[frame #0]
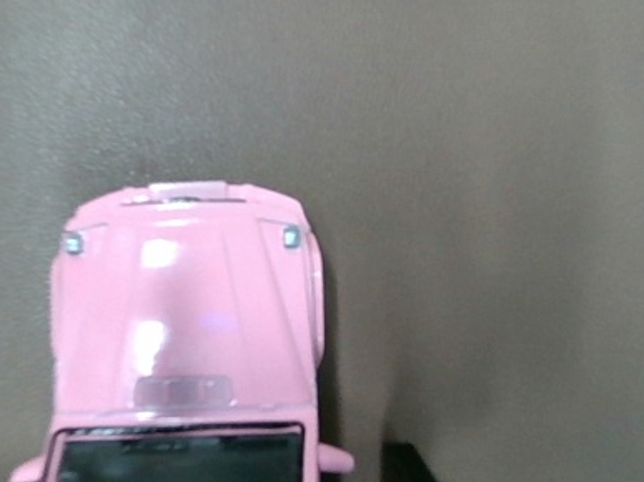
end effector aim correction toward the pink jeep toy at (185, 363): Left by 5 mm and up by 42 mm
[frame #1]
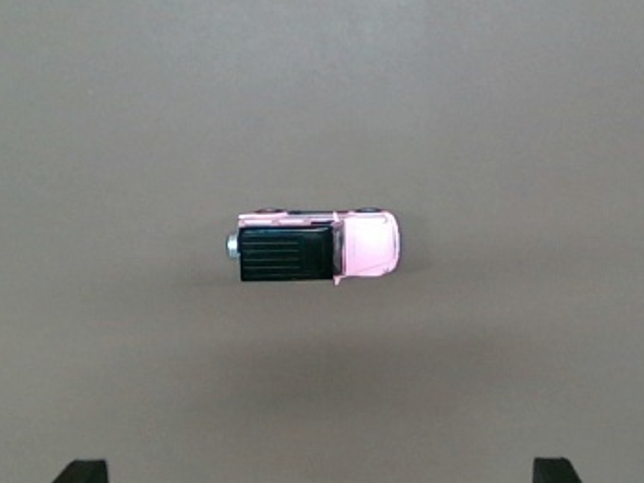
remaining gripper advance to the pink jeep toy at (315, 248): 375 mm
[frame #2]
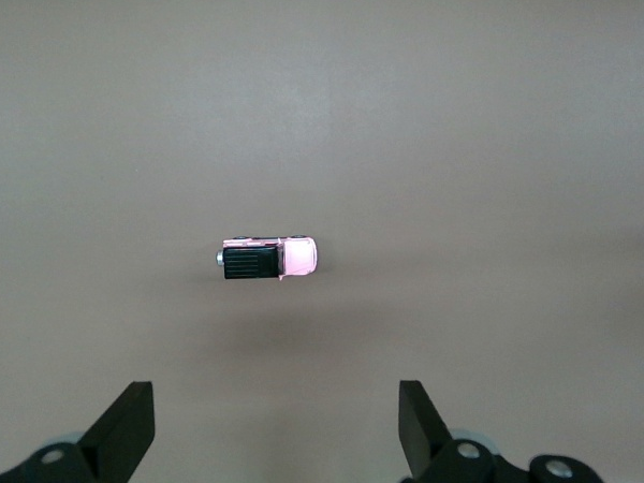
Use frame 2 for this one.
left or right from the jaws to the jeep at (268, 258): Left
